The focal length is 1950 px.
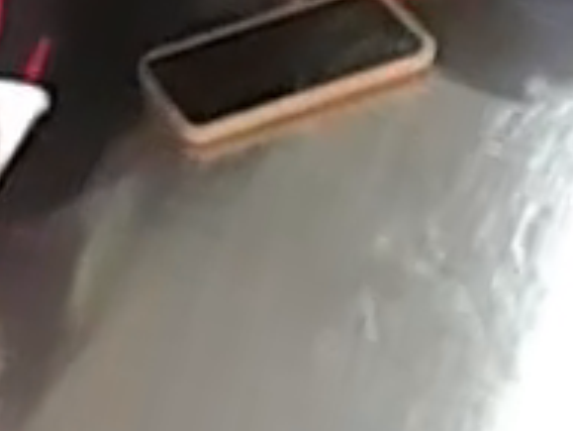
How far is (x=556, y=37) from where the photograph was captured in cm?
115.4

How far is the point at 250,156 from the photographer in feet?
3.763

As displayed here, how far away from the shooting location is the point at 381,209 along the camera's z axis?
1.141 metres

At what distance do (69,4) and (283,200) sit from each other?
17.0 cm

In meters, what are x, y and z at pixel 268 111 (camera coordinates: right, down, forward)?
(-0.010, -0.061, 1.146)

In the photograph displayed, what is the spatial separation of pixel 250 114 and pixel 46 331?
7.47 inches

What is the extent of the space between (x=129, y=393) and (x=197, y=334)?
5.8 cm

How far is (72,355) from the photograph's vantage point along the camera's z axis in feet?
4.042

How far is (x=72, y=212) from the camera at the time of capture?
1.174 m

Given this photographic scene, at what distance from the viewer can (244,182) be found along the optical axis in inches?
45.29

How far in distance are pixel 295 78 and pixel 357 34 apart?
48mm

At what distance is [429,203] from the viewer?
113.7cm

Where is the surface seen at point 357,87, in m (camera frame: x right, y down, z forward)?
(0.041, -0.075, 1.154)

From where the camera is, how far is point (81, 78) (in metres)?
1.135

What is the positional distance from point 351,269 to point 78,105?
186mm

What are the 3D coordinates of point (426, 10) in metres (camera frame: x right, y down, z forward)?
(0.082, -0.121, 1.168)

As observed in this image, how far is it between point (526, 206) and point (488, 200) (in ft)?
0.076

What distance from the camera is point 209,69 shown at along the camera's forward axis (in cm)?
114.4
